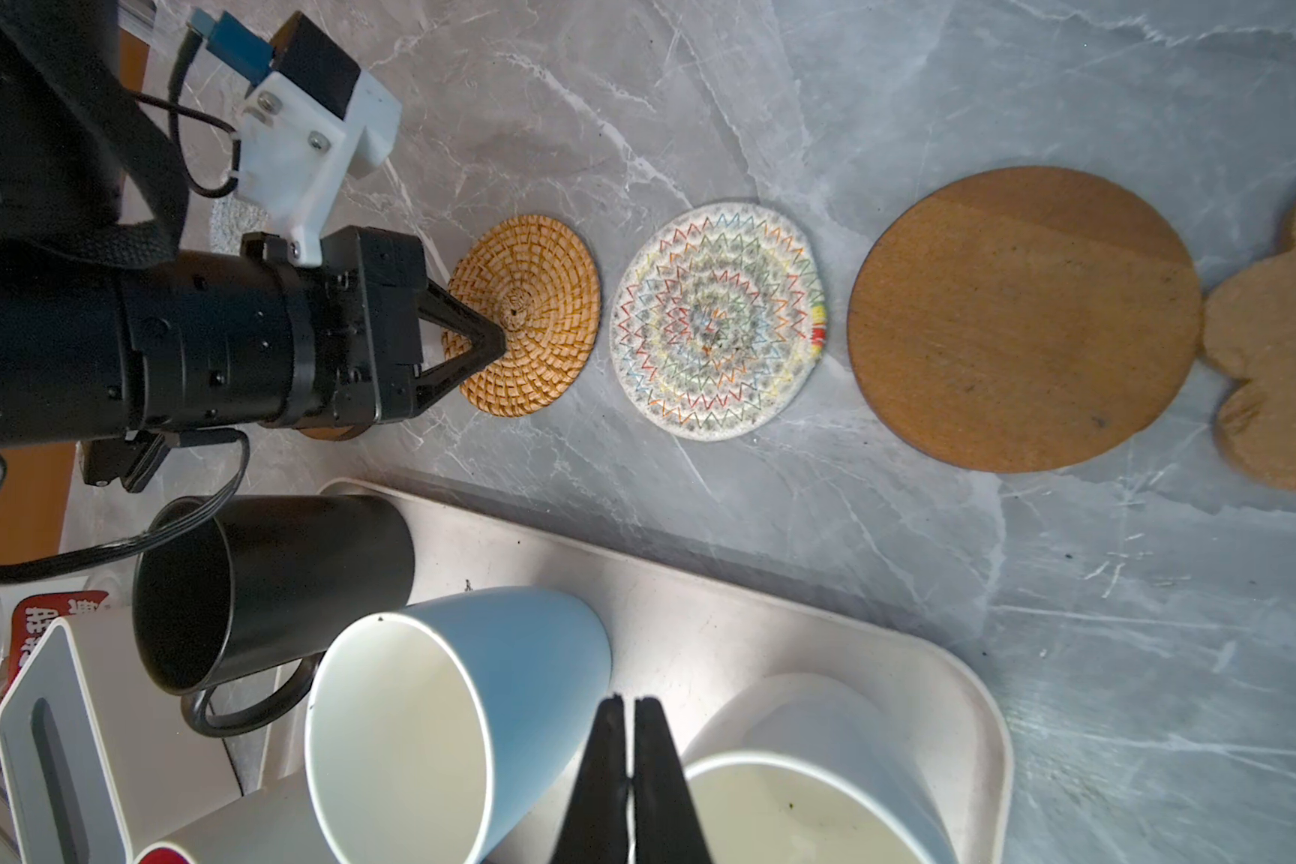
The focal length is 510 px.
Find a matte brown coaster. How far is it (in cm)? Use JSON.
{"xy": [1021, 319], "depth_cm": 18.7}
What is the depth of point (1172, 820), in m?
0.17
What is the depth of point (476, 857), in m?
0.15
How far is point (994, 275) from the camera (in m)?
0.19
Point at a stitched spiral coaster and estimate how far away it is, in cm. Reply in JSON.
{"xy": [714, 319], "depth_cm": 23.9}
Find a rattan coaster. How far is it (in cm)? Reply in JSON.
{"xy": [536, 312], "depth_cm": 28.0}
